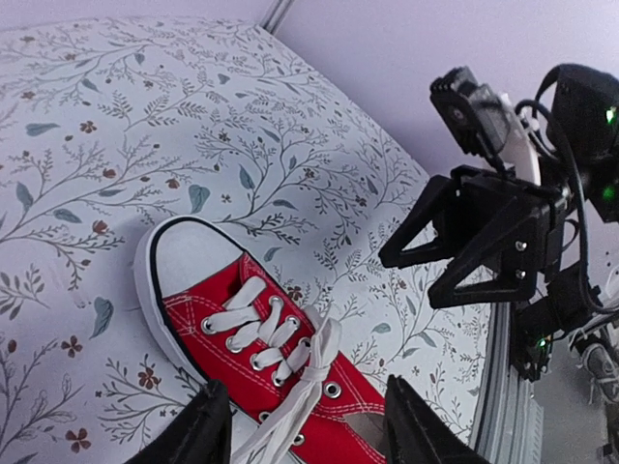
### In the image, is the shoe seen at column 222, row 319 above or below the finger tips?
above

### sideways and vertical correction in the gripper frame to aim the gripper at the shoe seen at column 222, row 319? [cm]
left: 4.5 and down: 2.9

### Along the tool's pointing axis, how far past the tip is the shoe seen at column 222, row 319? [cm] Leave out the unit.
6.8

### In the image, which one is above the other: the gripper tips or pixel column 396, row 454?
the gripper tips

